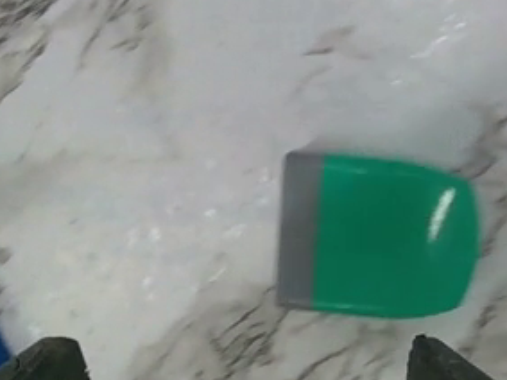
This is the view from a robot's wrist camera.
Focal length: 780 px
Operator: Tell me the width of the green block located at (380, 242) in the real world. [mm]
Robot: 52 mm
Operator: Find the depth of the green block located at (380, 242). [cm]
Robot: 20.3 cm
